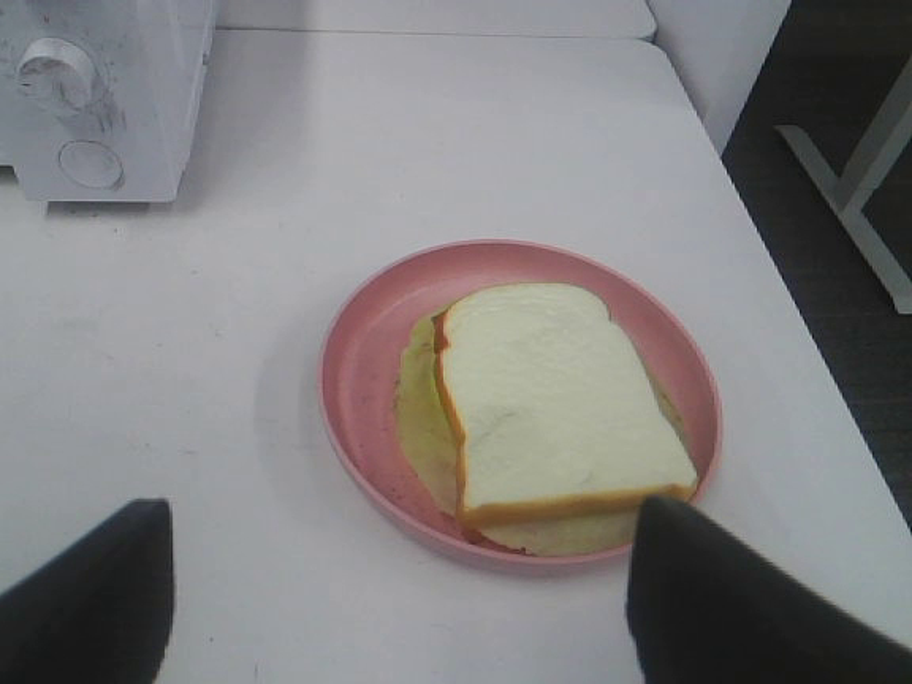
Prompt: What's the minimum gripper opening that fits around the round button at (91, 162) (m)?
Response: 0.035 meters

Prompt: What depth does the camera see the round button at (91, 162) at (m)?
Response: 0.480 meters

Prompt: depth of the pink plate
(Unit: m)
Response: 0.450 meters

